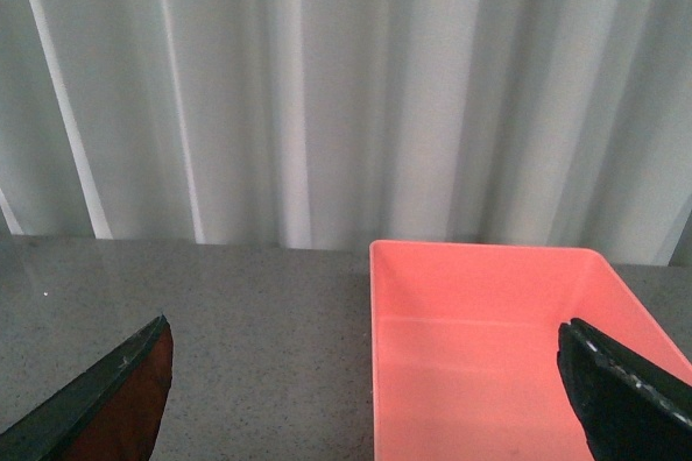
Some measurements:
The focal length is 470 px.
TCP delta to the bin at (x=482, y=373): right by 15.8 cm; down by 29.7 cm; forward by 25.9 cm
